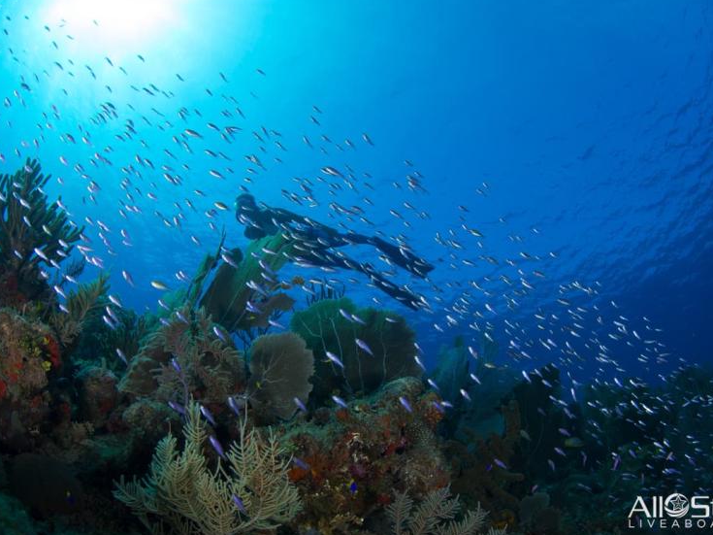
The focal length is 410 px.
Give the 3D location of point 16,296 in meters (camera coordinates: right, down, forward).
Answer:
(-5.05, 0.43, 6.11)

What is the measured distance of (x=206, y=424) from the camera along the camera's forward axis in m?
4.26

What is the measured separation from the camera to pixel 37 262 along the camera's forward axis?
22.2 ft

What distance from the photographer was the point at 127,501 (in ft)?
10.00

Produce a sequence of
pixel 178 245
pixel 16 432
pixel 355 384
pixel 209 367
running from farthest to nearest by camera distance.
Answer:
pixel 178 245, pixel 355 384, pixel 209 367, pixel 16 432

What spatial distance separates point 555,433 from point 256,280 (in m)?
8.09

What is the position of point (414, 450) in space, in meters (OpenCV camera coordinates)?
(0.63, 1.99, 4.50)

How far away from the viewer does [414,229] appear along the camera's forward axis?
125 feet

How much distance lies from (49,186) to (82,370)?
51.7 m

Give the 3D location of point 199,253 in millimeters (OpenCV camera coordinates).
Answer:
(-18032, -1559, 47141)

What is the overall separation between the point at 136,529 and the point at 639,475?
1260cm

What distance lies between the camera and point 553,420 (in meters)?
10.0

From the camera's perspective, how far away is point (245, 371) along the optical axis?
19.3 ft

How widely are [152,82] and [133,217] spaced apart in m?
18.0

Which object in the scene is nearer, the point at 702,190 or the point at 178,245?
the point at 702,190

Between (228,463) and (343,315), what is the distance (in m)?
3.15

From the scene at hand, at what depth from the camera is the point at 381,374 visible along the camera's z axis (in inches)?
272

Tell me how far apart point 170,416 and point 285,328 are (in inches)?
138

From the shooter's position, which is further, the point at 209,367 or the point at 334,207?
the point at 334,207

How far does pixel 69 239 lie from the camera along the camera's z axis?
7368 mm

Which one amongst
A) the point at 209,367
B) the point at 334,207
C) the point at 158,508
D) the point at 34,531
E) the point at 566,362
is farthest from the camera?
the point at 566,362

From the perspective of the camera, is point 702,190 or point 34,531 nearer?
point 34,531

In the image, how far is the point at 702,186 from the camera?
29.9m
